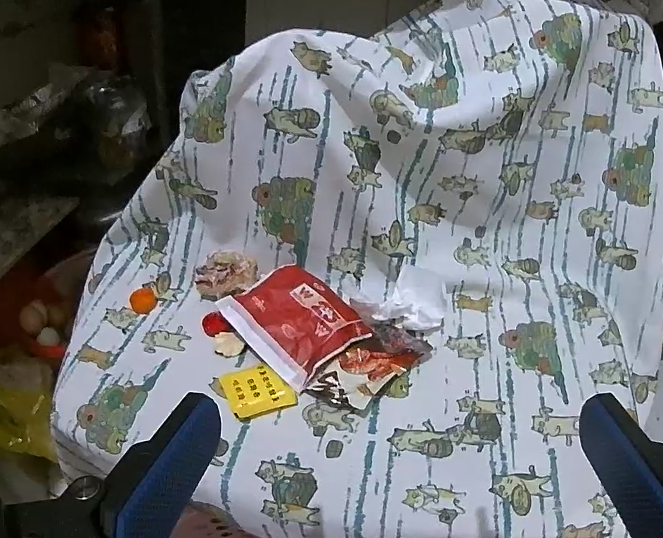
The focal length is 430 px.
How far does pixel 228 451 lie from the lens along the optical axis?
318 millimetres

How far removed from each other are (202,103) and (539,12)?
0.365 m

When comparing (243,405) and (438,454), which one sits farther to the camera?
(243,405)

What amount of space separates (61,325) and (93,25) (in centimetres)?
61.3

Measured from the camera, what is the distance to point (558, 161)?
43.3cm

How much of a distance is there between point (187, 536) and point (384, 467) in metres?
0.247

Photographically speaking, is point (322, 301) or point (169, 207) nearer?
point (322, 301)

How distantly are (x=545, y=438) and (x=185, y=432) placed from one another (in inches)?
12.90

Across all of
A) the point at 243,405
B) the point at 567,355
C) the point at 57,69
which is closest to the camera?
the point at 243,405

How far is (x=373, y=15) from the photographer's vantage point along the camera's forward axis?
72.6cm

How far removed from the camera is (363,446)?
32.4 cm

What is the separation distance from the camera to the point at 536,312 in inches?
17.39

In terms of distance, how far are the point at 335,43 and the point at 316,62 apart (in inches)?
1.05

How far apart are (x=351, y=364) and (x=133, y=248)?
305 millimetres

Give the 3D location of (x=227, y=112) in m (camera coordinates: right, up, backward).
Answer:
(-0.100, 0.144, -0.377)

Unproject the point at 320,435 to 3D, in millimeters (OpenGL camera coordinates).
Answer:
(-12, -134, -333)

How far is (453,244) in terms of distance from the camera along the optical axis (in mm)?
469

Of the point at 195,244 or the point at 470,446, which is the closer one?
the point at 470,446

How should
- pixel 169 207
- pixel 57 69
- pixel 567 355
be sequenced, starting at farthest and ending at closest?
pixel 57 69 > pixel 169 207 > pixel 567 355

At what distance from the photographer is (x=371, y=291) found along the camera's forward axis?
0.472 m

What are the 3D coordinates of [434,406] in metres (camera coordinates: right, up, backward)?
(0.086, -0.119, -0.353)

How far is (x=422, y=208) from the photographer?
45.3 centimetres

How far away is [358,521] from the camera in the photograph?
0.274 metres
